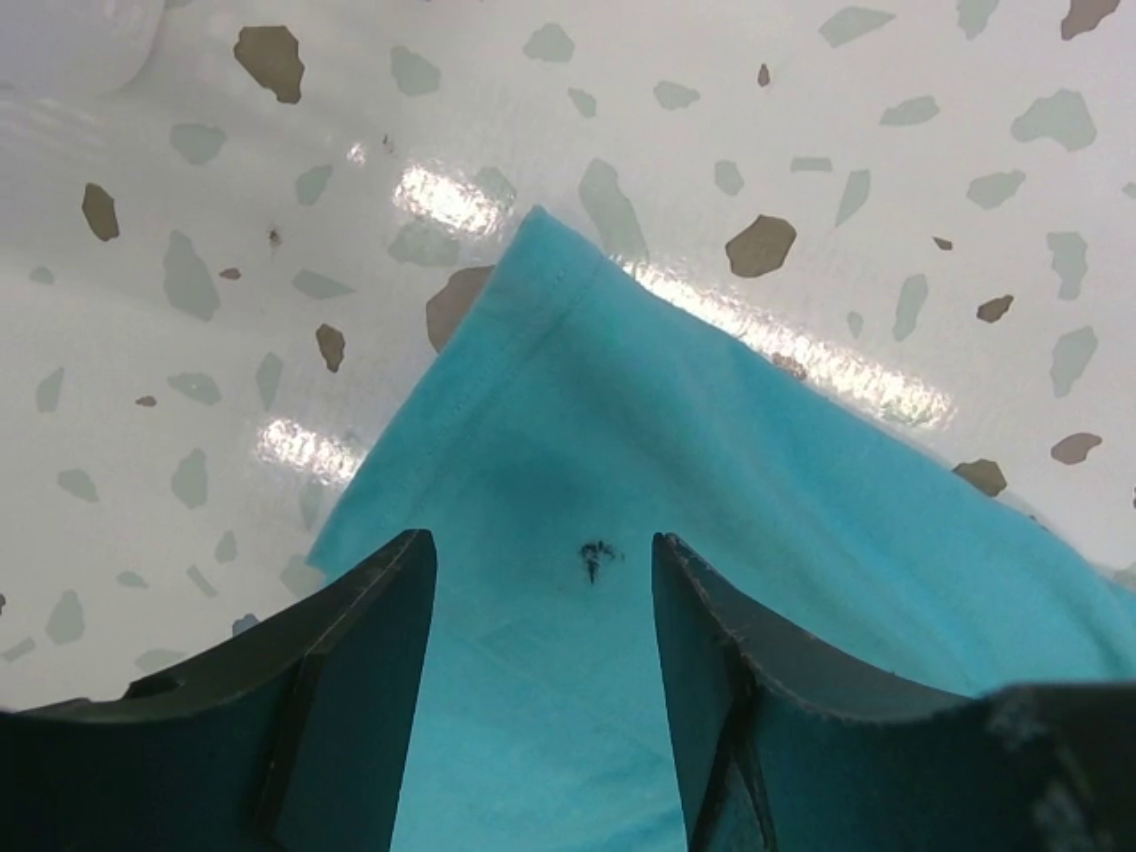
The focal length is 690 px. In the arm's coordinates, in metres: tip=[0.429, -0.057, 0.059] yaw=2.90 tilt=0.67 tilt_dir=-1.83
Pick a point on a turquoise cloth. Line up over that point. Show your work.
Turquoise cloth: at (586, 416)
Going straight down, the gripper lands at: (545, 493)
Offset right in the picture ≈ 0.011 m
Offset up in the picture ≈ 0.022 m
Picture right, in the arm's axes = (cos(yaw), sin(yaw)) = (cos(2.90), sin(2.90)) = (-0.971, 0.239)
Picture up, in the arm's axes = (-sin(yaw), cos(yaw)) = (-0.239, -0.971)
Move = offset right · picture right + offset up · picture up = 0.011 · (-0.971, 0.239) + 0.022 · (-0.239, -0.971) = (-0.016, -0.019) m
Goal = tip + move = (0.429, -0.057) + (-0.016, -0.019) = (0.413, -0.076) m
Length of the move = √((-0.016)² + (-0.019)²) = 0.025 m
Lined up before the move (within 0.02 m)? 0.025 ≥ 0.02, so no
